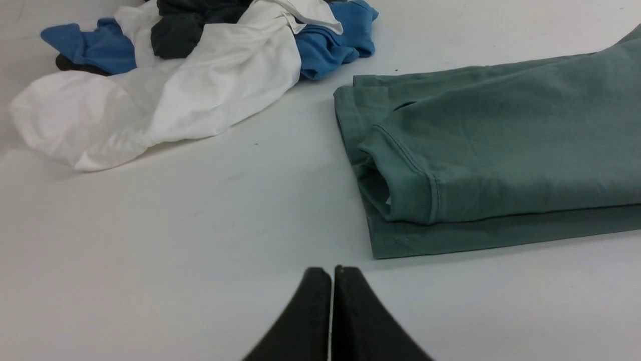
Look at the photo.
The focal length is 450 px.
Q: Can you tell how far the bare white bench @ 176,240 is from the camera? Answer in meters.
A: I'd say 0.332 meters.
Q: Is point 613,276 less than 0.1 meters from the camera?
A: Nope
